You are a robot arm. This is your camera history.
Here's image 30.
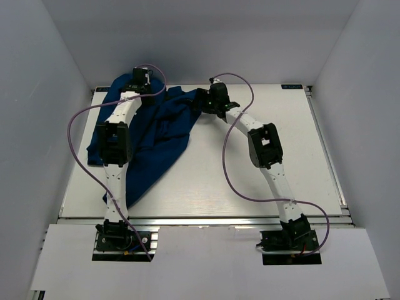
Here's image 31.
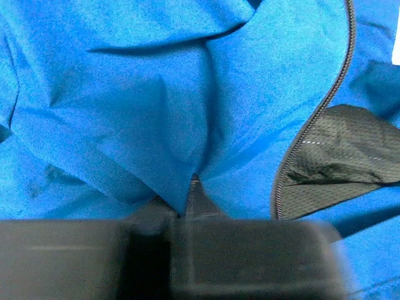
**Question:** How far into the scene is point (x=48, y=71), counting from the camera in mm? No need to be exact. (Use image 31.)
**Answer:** Somewhere near 126 mm.

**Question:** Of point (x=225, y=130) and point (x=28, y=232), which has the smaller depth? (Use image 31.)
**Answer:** Point (x=28, y=232) is closer.

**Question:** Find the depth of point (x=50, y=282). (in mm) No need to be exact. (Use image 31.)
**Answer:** It's roughly 30 mm from the lens.

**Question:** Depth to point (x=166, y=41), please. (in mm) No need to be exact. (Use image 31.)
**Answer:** Estimated at 133 mm.

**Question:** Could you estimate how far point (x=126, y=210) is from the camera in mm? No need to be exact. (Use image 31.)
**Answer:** The depth is 139 mm.

